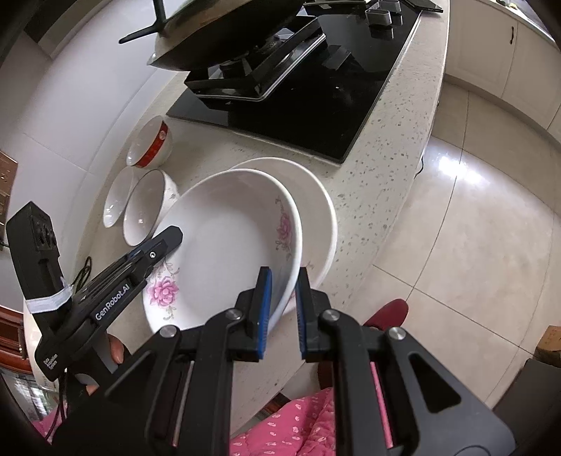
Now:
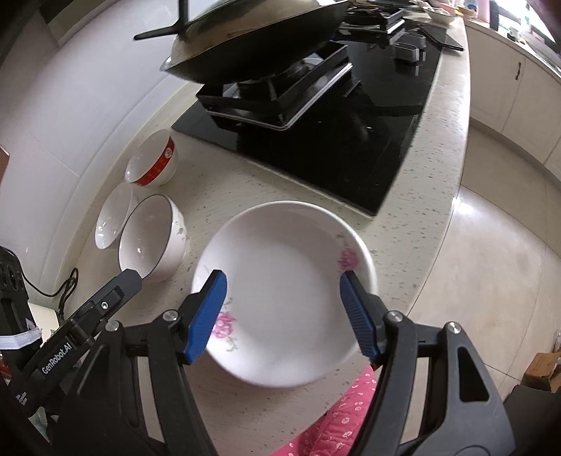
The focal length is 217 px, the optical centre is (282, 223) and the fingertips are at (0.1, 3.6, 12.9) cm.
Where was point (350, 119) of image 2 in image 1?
[323, 82]
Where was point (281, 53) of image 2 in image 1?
[252, 33]
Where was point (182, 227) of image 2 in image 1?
[175, 194]
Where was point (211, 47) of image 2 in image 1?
[186, 37]
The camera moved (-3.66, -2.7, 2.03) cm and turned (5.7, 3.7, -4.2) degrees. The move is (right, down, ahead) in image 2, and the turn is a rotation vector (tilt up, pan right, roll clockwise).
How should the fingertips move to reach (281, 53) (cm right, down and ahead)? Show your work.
In image 1: (252, 33)
Lens distortion: too large to triangulate
Depth by eye ≈ 18.1 cm
Right of the camera ≈ -0.2 cm
Down from the camera ≈ -18.3 cm
Offset = (right, down, depth) − fingertips = (-0.2, -18.3, 18.1) − (0.1, 3.6, 12.9) = (-0.3, -21.9, 5.2) cm
Between the fingers? no
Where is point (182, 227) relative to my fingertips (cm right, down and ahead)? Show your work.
In image 1: (175, 194)
Lens distortion: too large to triangulate
Depth by eye ≈ 20.9 cm
Right of the camera ≈ -10.4 cm
Down from the camera ≈ 0.5 cm
Offset = (right, down, depth) − fingertips = (-10.4, 0.5, 20.9) − (0.1, 3.6, 12.9) = (-10.5, -3.1, 8.0) cm
Between the fingers? no
